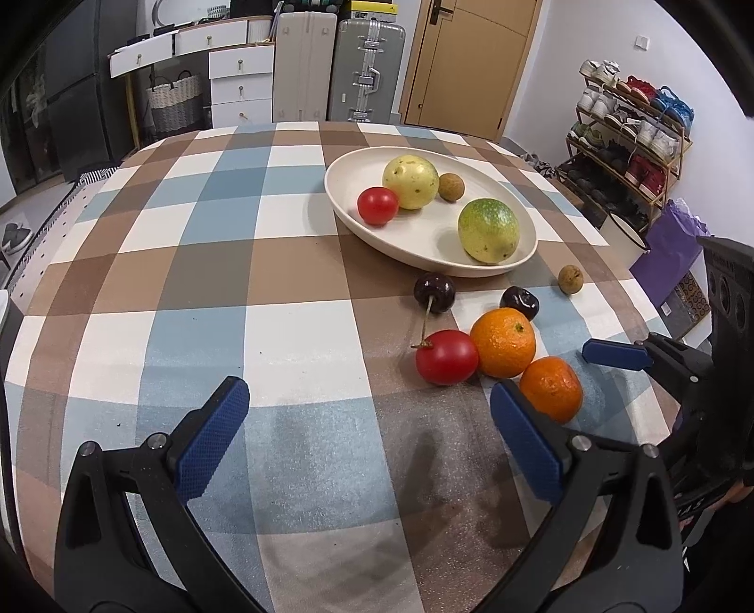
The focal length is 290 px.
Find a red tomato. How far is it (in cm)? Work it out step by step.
Pixel: (451, 360)
Endpoints: (437, 331), (455, 383)
Span in the image = sqrt((455 - 437)^2 + (383 - 331)^2) = 55 px
Physical span: about 2.8 cm
Depth = focal length * physical span / span in the image = 290 * 2.8 / 55 = 14.8 cm
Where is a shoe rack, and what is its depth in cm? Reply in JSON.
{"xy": [587, 152], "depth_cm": 107.6}
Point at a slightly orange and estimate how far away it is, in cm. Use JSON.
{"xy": [504, 337], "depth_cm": 14.1}
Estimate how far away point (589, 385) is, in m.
0.162
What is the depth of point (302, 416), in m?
0.131
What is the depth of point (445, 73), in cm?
159.2
